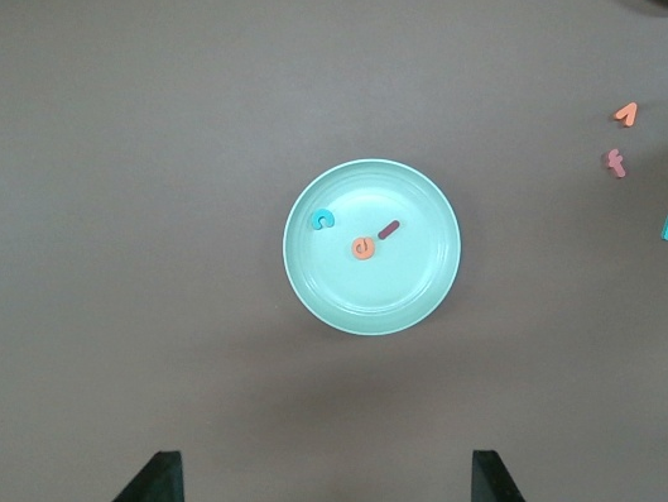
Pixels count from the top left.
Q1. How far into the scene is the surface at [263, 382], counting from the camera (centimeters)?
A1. The surface at [263, 382] sits about 58.9 centimeters away.

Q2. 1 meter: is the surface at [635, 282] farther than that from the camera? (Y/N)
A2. N

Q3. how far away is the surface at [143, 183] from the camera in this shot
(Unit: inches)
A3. It's roughly 22.4 inches from the lens.

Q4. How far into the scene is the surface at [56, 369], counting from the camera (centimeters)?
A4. About 59.3 centimeters.

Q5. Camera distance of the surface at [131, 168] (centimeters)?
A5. Depth: 56.7 centimeters.

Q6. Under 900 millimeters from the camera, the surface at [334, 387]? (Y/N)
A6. Y

